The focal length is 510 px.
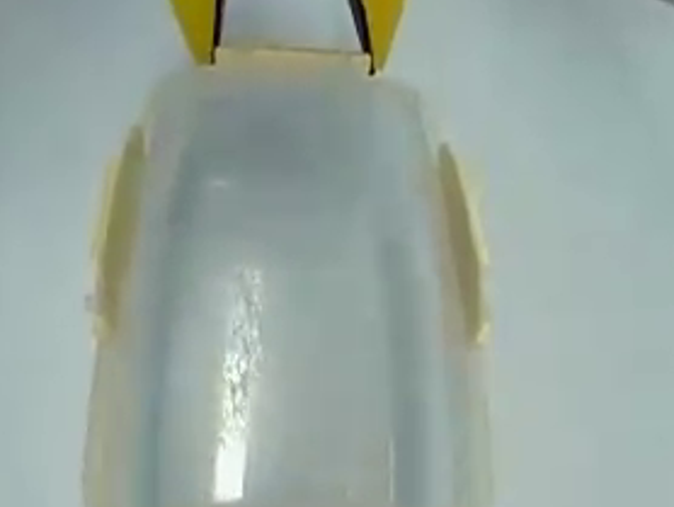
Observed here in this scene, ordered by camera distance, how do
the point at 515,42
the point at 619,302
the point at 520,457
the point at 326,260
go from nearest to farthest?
1. the point at 520,457
2. the point at 326,260
3. the point at 619,302
4. the point at 515,42

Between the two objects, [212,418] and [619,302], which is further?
[619,302]

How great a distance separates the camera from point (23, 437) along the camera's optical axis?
170mm

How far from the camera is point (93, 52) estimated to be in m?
0.295

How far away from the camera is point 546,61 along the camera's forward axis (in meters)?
0.367

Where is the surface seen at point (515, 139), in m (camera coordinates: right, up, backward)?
(0.113, 0.074, -0.305)

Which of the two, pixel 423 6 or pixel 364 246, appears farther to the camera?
pixel 423 6

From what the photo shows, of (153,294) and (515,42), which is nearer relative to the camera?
(153,294)

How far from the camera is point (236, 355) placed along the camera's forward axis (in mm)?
203

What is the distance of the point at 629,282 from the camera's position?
0.264 meters

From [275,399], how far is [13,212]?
0.165 m

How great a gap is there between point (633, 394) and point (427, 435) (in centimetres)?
12.2

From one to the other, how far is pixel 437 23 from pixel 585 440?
309mm

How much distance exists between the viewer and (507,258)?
0.255 m

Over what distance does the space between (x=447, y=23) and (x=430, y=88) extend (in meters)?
0.095

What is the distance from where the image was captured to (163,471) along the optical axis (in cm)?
17.4

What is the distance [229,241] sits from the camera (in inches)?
9.11

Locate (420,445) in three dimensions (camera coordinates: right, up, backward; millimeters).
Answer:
(36, -78, -197)

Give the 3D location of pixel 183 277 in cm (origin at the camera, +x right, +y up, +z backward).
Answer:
(-6.8, -1.0, -21.7)

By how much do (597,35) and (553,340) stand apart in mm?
353

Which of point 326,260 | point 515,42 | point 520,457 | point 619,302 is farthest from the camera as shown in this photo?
point 515,42

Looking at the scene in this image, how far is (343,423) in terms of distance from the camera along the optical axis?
0.196 metres

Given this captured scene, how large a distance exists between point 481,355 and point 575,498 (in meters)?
0.082
